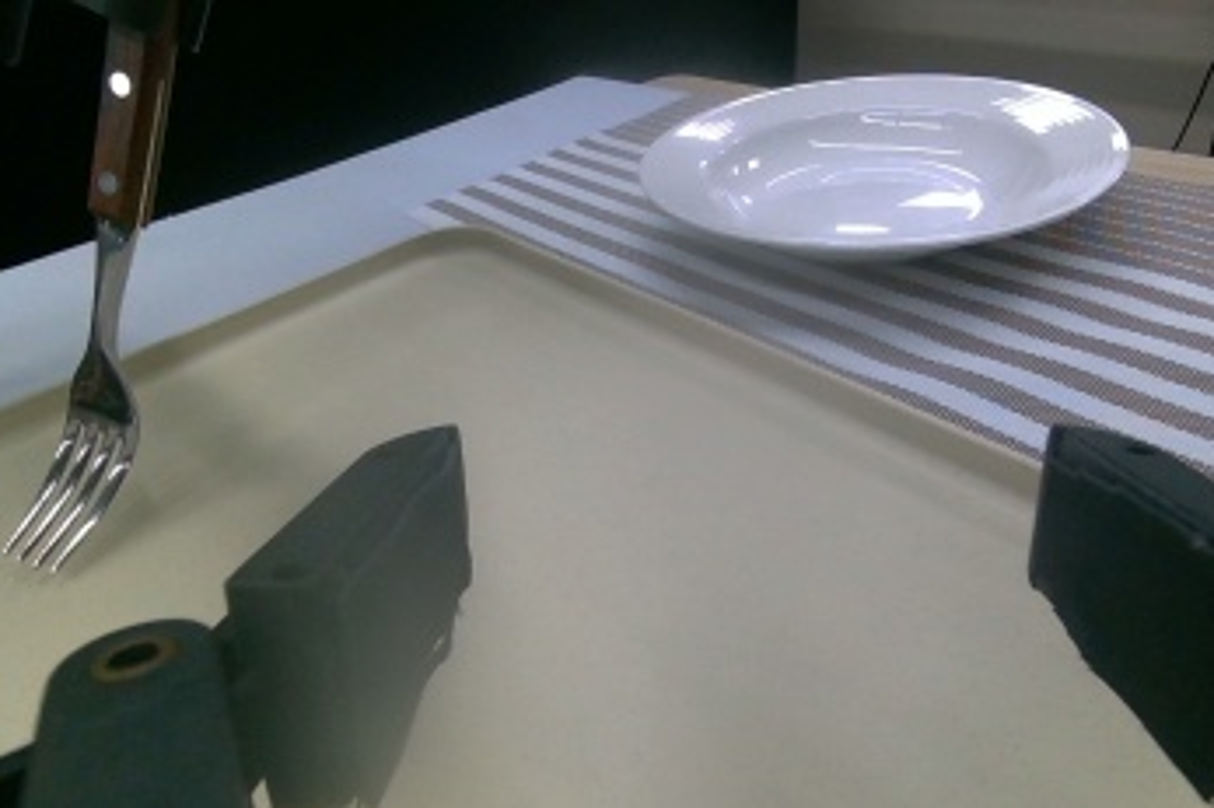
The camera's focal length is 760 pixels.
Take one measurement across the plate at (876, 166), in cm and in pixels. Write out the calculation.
Physical span ≈ 20.1 cm
Edges: (641, 167), (1121, 167)
Span in the image = 1121 − 641 = 480 px
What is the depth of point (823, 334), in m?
0.288
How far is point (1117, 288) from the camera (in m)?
0.292
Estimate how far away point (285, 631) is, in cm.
6.3
